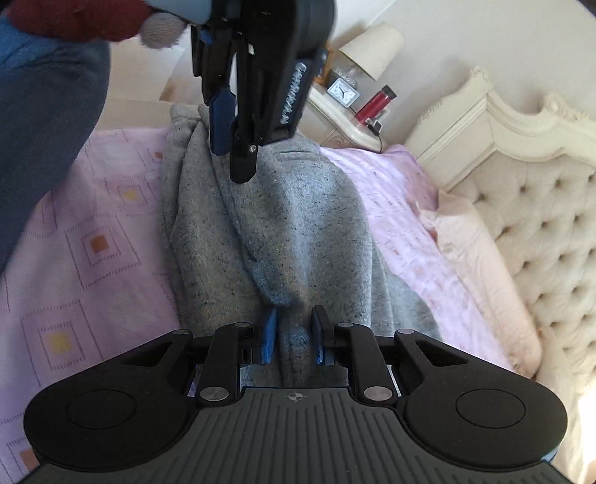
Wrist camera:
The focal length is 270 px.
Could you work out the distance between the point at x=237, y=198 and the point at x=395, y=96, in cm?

Approx. 91.8 centimetres

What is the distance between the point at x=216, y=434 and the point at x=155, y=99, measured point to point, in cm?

Approx. 98.9 centimetres

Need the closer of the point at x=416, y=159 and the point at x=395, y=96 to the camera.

The point at x=395, y=96

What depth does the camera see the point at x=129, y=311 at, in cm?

Approx. 12.1 centimetres

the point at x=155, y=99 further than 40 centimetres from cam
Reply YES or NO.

YES

